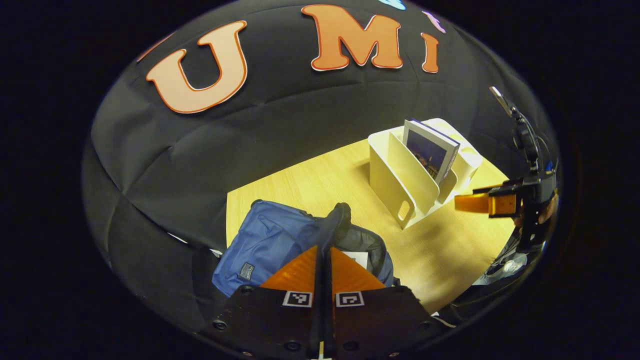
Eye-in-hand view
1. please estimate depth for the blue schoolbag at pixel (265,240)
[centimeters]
33.9 centimeters
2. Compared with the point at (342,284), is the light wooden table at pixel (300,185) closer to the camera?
No
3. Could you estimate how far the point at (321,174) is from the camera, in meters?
0.627 meters
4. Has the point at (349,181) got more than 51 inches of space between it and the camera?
No
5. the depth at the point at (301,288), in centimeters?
7.6 centimeters
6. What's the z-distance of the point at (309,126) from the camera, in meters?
0.556 meters
